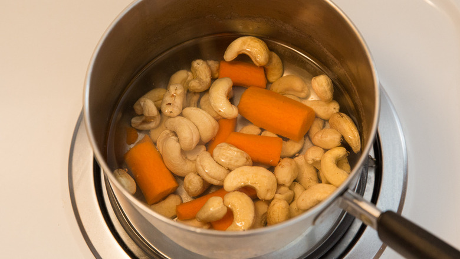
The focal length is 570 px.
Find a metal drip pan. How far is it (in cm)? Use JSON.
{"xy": [335, 243], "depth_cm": 30.8}
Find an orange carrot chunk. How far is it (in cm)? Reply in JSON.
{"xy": [201, 201], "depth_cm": 32.8}
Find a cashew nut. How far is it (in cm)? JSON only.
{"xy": [252, 181], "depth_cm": 31.3}
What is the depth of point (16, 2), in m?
0.374
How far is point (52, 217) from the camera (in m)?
0.320
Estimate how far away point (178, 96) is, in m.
0.355
